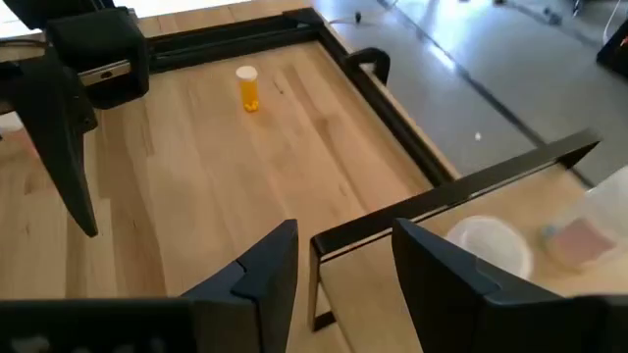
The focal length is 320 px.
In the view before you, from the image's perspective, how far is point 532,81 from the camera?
196.7cm

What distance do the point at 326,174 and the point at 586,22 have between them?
309.5cm

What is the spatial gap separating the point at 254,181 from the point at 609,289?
32.4cm

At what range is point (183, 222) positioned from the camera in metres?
0.348

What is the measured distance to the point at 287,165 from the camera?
40.2 cm

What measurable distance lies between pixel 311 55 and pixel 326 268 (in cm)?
45.1

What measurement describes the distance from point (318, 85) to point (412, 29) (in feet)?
6.859

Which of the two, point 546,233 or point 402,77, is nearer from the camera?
point 546,233

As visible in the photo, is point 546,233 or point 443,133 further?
point 443,133

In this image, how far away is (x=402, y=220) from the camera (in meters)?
0.105

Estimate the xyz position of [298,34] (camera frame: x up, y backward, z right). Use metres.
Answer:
(0.249, -0.558, -0.039)

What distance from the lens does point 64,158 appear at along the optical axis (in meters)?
0.148

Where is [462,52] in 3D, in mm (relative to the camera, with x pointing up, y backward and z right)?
(834, -2124, 952)

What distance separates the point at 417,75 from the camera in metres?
1.951

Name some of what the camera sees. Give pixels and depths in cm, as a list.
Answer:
- orange bottle [248, 88]: 42.5 cm

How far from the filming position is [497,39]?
223.4 centimetres

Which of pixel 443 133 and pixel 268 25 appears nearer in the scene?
pixel 268 25

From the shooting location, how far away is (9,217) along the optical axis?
0.340 m
